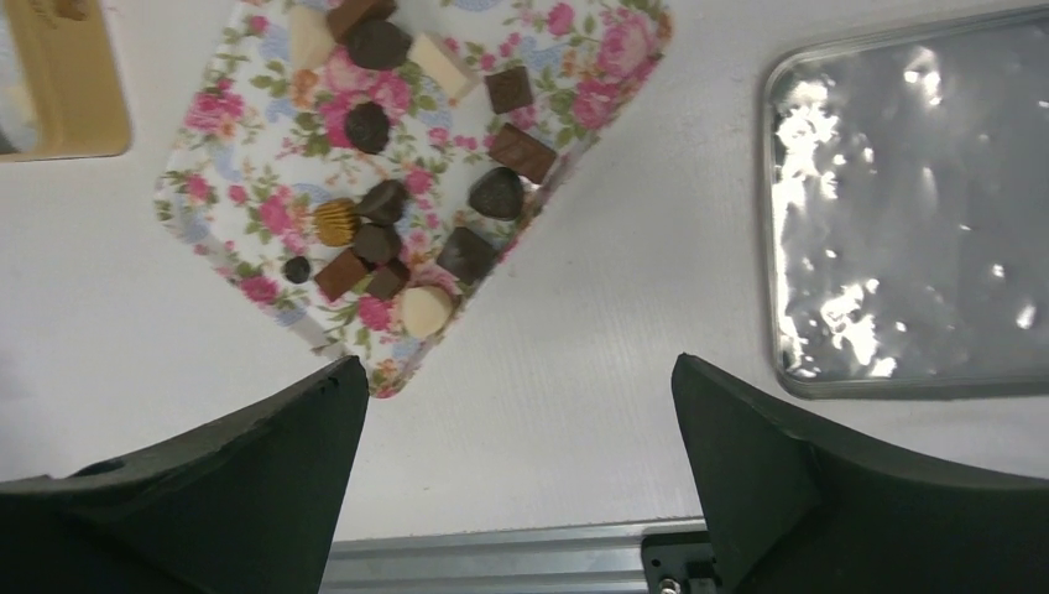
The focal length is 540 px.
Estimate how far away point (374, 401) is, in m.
0.383
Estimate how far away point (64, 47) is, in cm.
31.8
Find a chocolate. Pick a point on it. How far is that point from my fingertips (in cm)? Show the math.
Where the fingertips would meet: at (520, 365), depth: about 14.9 cm
Chocolate: at (497, 191), depth: about 30.1 cm
Forward = object depth - fingertip depth = 30.1 - 14.9 = 15.2 cm
Right of the fingertips: about -1.4 cm
Down from the fingertips: about -8.0 cm
Straight-line distance = sqrt(forward^2 + right^2 + down^2) = sqrt(15.2^2 + (-1.4)^2 + (-8.0)^2) = 17.2 cm
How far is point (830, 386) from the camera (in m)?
0.305
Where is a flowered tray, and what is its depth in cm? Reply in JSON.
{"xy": [235, 105], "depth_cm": 33.7}
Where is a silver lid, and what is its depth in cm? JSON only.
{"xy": [909, 210], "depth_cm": 27.2}
